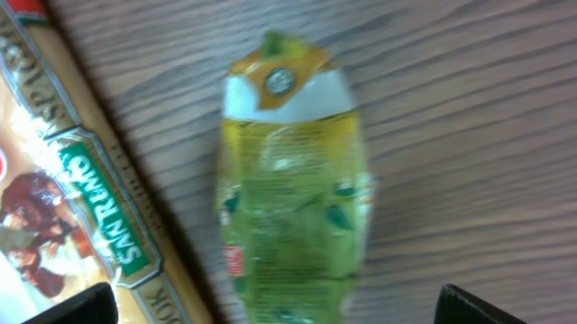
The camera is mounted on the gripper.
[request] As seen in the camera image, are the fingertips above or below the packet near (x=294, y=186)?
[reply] The fingertips appear below the packet near (x=294, y=186) in the camera image.
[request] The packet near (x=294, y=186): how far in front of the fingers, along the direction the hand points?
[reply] About 0.055m along the axis.
